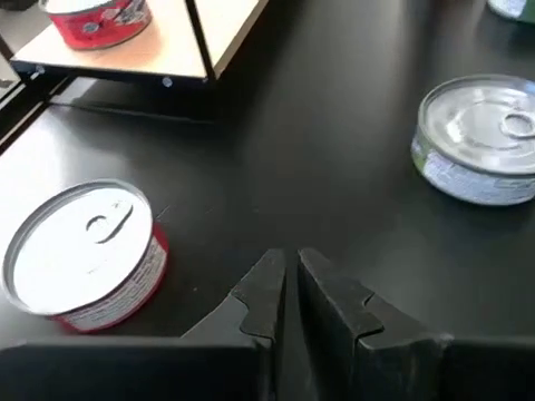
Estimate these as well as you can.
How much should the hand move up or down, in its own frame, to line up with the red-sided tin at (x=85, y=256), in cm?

You'd move 3.6 cm down.

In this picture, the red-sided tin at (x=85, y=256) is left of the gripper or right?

That's left.

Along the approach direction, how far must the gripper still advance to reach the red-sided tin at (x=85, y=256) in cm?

Still 7.3 cm.

